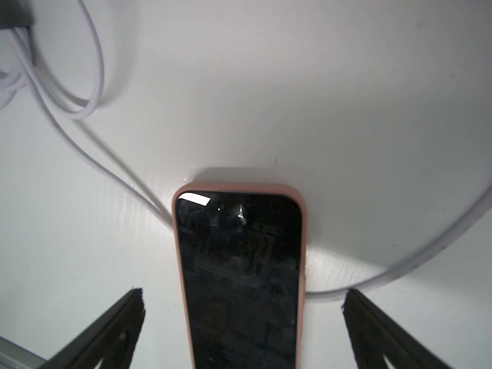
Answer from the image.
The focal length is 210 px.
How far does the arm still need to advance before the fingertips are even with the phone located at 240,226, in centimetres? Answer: That'd be 2.8 centimetres.
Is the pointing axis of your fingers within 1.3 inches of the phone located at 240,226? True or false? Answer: true
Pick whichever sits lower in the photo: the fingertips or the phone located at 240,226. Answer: The fingertips are lower in the photo.
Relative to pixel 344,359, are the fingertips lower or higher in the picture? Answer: The fingertips are higher in the picture.
